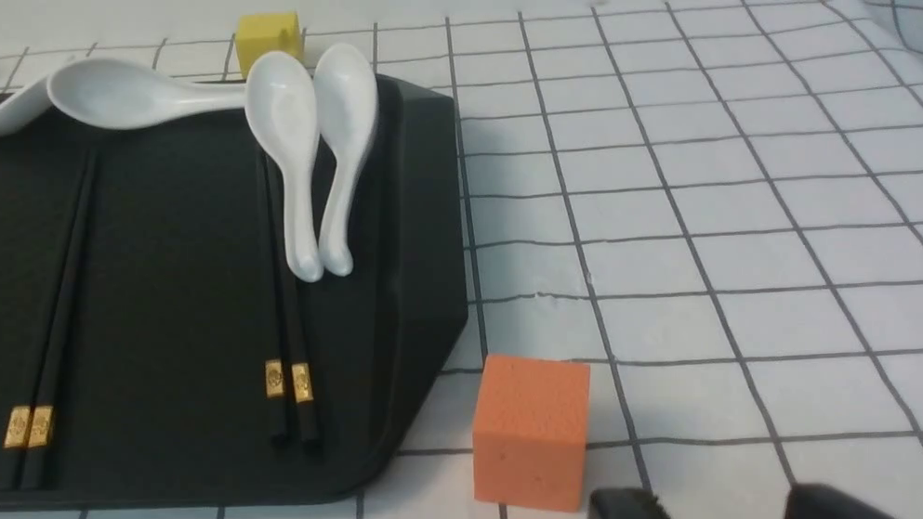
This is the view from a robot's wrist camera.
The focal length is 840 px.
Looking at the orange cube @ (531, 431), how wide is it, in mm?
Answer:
34 mm
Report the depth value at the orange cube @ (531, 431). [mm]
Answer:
260 mm
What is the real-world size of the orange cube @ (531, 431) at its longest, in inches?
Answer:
1.9 in
